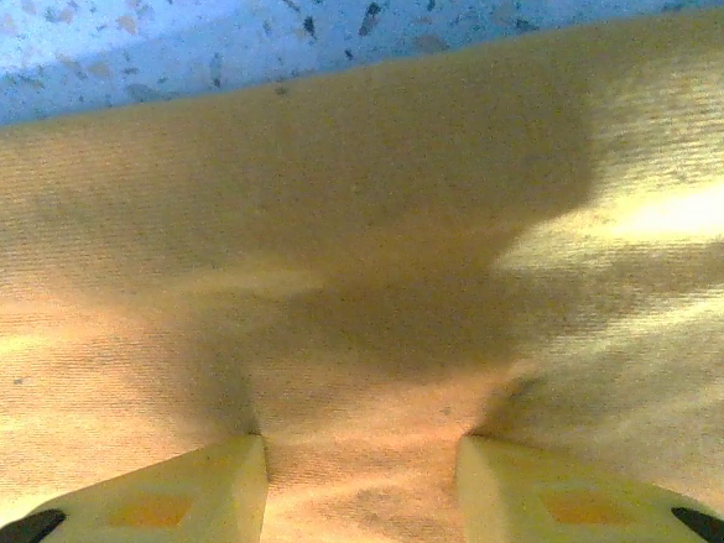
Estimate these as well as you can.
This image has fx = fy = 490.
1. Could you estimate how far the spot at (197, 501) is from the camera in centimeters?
About 6.6 centimetres.
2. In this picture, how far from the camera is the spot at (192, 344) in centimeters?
About 8.5 centimetres.
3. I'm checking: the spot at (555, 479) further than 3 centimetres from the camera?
Yes.
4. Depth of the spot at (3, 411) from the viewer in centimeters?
About 9.7 centimetres.
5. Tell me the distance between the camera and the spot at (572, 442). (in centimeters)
About 8.7 centimetres.
